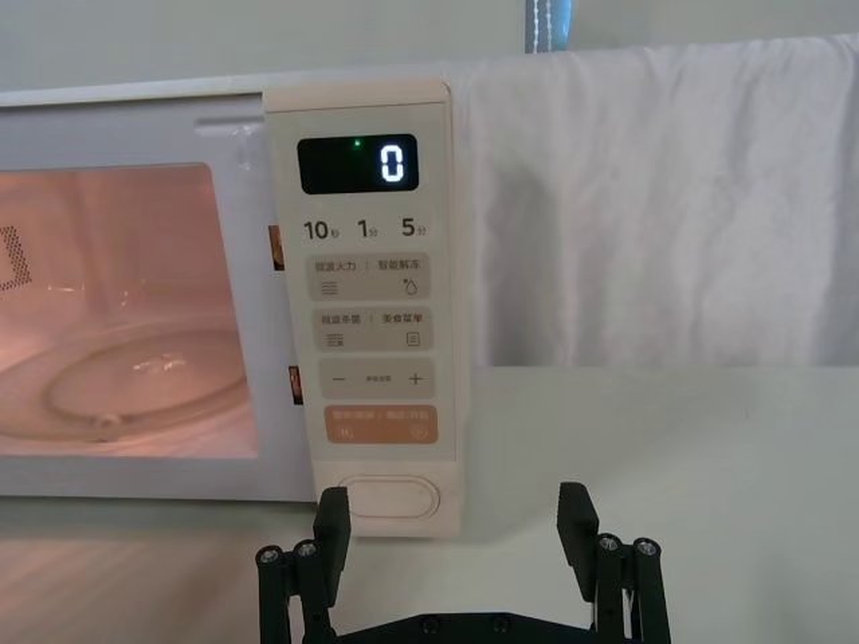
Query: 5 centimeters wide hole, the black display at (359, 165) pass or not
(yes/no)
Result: yes
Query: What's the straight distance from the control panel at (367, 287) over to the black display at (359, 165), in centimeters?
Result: About 5.6 centimeters apart.
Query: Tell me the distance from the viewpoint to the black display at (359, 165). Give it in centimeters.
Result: It's 23.1 centimeters away.
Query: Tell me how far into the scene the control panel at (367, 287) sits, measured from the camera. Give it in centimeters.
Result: Roughly 25.0 centimeters from the viewpoint.
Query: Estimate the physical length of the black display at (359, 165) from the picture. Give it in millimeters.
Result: Around 52 millimeters, longest side.
